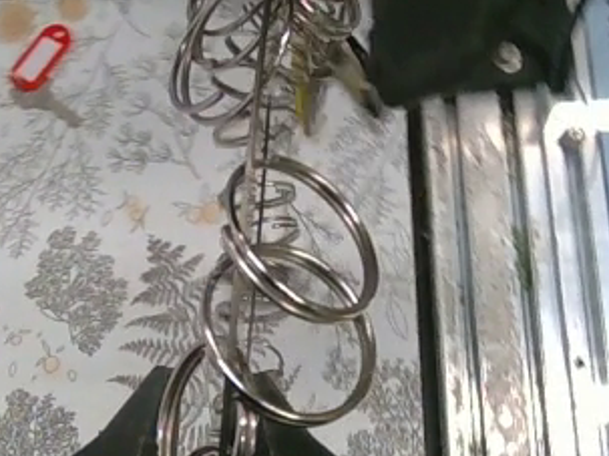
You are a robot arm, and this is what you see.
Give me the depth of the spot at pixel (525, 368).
15.6 inches.
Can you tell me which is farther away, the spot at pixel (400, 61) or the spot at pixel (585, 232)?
The spot at pixel (585, 232).
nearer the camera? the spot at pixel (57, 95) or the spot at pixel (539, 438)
The spot at pixel (539, 438).
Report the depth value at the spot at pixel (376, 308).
16.1 inches.
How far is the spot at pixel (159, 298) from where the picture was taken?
16.5 inches.
